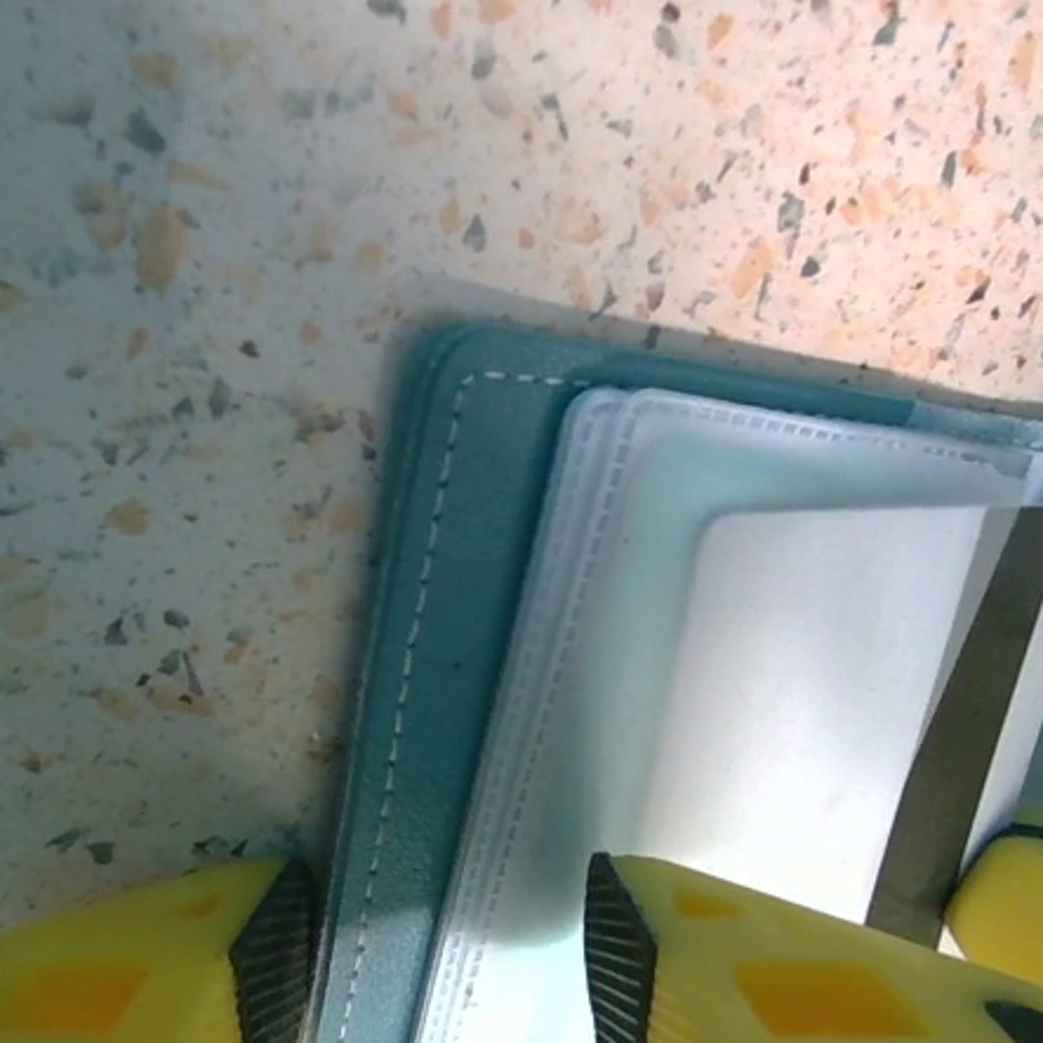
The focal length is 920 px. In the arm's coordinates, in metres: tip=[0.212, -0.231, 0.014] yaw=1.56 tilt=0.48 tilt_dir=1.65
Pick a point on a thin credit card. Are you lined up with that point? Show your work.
Thin credit card: pixel (968, 709)
Going straight down, the gripper lands at: (445, 900)
Error right in the picture ≈ 0.072 m
Error up in the picture ≈ 0.005 m
Picture right, in the arm's axes = (cos(yaw), sin(yaw)) = (cos(1.56), sin(1.56)) = (0.011, 1.000)
Picture up, in the arm's axes = (-sin(yaw), cos(yaw)) = (-1.000, 0.011)
Move = error right × picture right + error up × picture up = 0.072 × (0.011, 1.000) + 0.005 × (-1.000, 0.011) = (-0.004, 0.072) m
Goal = tip + move = (0.212, -0.231) + (-0.004, 0.072) = (0.208, -0.159) m
Length of the move = √((-0.004)² + 0.072²) = 0.072 m
Lined up (within 0.02 m)? 0.072 ≥ 0.02, so no
